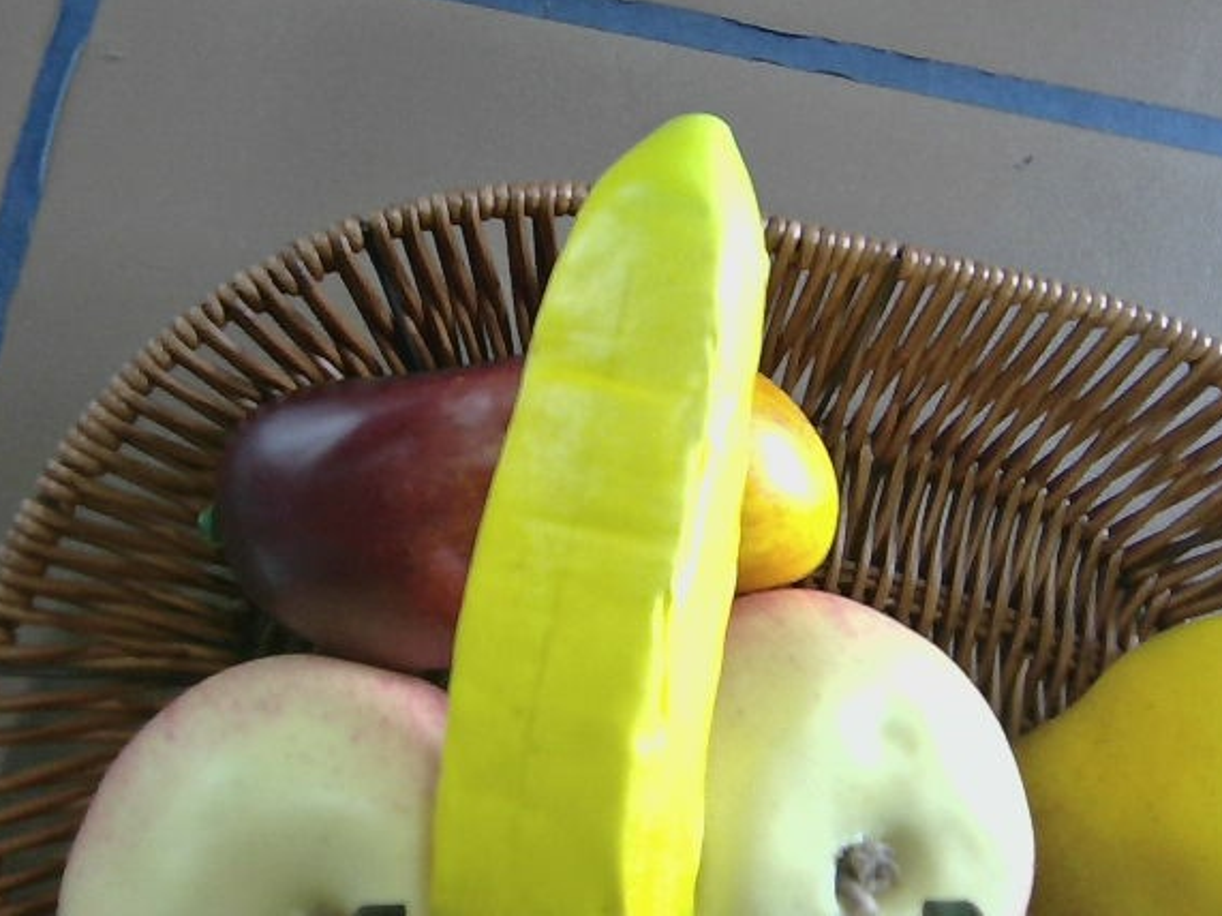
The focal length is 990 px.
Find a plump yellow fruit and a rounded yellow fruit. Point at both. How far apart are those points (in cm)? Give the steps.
Plump yellow fruit: at (1139, 775), depth ≈ 18.3 cm
Rounded yellow fruit: at (788, 521), depth ≈ 18.7 cm
Offset in the image plane ≈ 8.0 cm
Depth offset = 18.7 - 18.3 = 0.4 cm
Total distance = √(offset in the image plane² + depth offset²) = √(8.0² + 0.4²) = 8.0 cm
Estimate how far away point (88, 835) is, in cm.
16.5
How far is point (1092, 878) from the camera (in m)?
0.186
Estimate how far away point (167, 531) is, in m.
0.207
